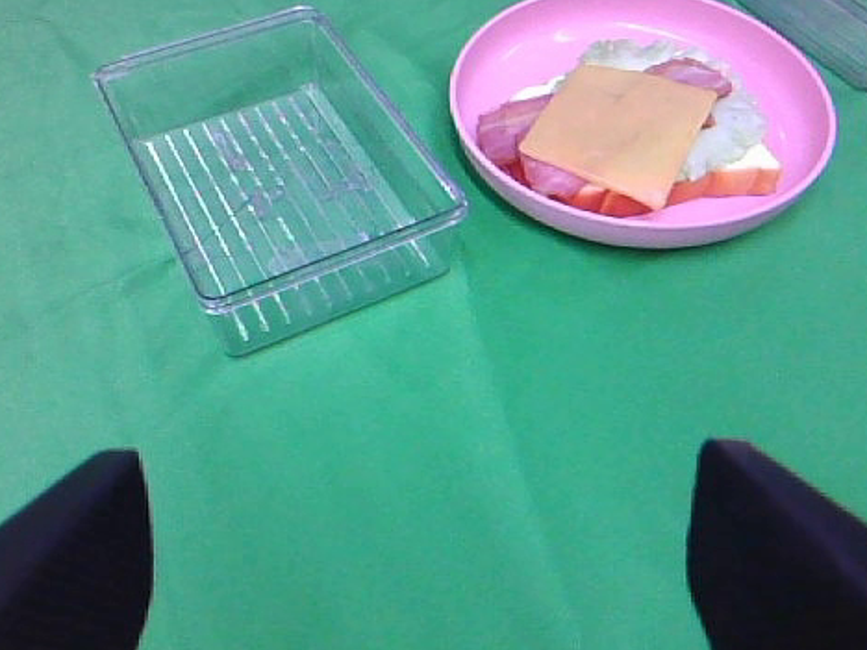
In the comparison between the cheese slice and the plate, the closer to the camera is the cheese slice.
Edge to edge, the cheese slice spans 3.1 inches.
